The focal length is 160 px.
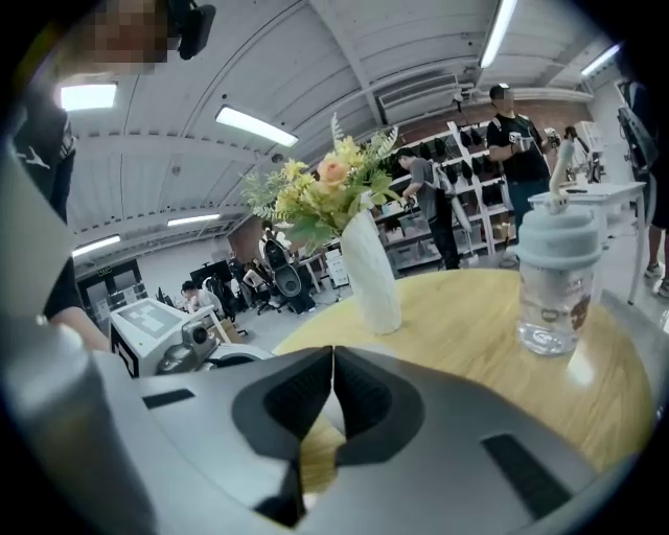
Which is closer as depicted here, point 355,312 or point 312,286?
point 355,312

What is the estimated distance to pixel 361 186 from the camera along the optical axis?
201 mm

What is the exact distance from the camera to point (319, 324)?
0.38 meters

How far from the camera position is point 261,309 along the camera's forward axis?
364.3cm

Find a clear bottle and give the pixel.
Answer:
(555, 276)

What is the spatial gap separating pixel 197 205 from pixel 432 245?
15.690 feet

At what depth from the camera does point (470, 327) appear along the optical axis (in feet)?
0.62

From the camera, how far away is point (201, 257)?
3.86 metres

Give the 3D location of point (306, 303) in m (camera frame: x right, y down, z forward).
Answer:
(-0.520, 0.595, 2.622)

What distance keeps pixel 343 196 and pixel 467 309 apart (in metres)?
0.28

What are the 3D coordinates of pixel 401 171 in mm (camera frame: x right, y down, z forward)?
(954, -1434, 2010)

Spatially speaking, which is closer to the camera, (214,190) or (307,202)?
(307,202)

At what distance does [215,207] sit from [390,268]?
15.000 feet

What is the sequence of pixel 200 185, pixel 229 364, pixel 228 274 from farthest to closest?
1. pixel 228 274
2. pixel 200 185
3. pixel 229 364

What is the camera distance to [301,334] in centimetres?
36.2

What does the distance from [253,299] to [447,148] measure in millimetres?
5071

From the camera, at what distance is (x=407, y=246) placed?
224.0 centimetres

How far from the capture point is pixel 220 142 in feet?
5.20
